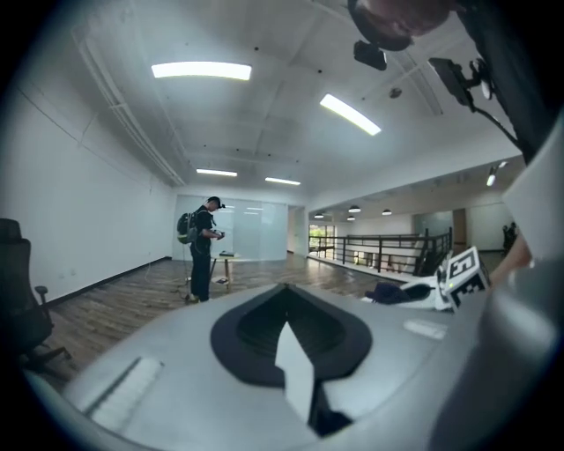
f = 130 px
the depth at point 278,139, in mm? around 3318 mm
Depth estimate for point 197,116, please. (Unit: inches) around 89.6 in
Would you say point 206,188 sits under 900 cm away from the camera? yes
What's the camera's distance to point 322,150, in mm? around 3657 mm
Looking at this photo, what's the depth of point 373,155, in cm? around 284.6 cm
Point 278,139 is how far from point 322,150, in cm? around 133.7 cm
